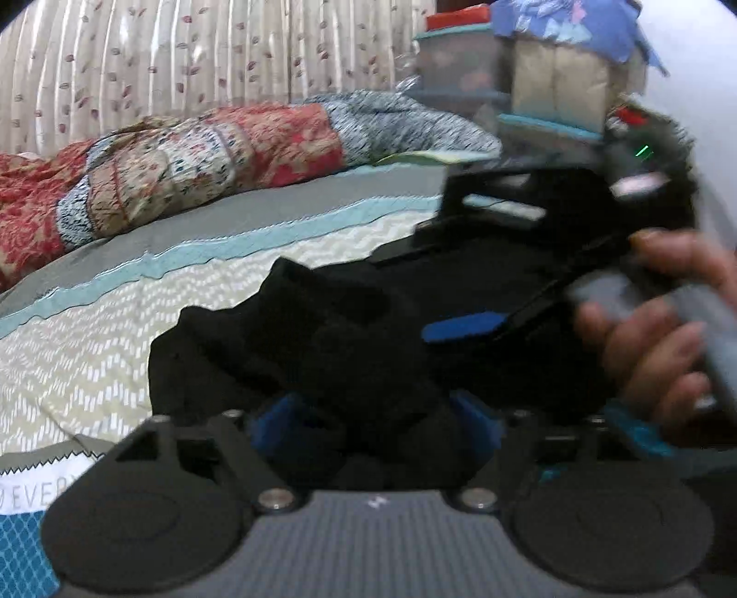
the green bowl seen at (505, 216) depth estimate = no green bowl in this image
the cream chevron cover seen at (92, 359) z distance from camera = 0.226 m
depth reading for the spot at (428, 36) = 1.032 m
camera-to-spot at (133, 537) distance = 0.039 m
